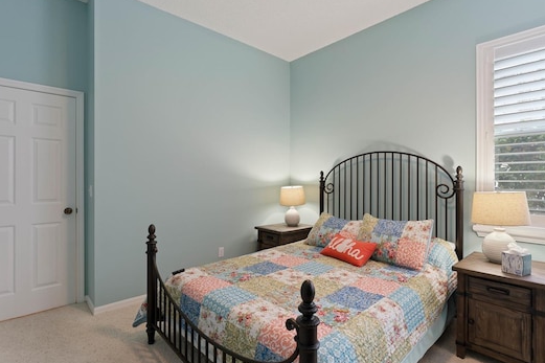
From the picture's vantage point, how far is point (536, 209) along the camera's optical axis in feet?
7.43

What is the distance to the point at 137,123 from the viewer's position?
303 cm

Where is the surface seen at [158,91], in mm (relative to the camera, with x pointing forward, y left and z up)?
(3156, 1203, 955)

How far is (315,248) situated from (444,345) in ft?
4.16

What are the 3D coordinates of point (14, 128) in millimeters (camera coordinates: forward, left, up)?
(2747, 2330, 485)

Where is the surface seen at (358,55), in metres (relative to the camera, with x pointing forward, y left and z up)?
(3.47, -1.03, 1.50)

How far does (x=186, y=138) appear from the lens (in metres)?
3.38

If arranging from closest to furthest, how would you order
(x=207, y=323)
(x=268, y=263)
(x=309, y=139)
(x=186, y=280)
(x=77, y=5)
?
(x=207, y=323), (x=186, y=280), (x=268, y=263), (x=77, y=5), (x=309, y=139)

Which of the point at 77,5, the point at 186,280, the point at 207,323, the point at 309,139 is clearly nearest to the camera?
the point at 207,323

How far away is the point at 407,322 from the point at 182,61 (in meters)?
3.24

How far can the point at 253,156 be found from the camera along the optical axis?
4.00 m

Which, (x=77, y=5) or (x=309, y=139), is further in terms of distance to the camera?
(x=309, y=139)

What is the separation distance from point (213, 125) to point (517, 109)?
2.98 m

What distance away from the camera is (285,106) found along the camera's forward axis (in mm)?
4377

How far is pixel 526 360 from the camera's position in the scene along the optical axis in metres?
1.81

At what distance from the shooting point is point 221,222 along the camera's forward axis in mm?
3693

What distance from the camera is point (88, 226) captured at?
3036mm

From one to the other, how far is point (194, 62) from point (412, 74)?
2.40 metres

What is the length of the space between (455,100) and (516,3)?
843 mm

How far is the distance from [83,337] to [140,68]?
246cm

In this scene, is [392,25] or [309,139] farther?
[309,139]

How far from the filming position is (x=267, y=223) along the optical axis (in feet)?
13.7

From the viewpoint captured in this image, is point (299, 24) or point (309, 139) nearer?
point (299, 24)
